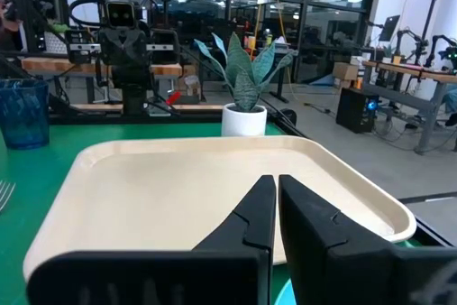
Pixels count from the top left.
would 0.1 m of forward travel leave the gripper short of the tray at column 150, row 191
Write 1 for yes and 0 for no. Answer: 1
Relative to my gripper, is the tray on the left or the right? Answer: left
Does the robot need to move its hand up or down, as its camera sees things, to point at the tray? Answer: down
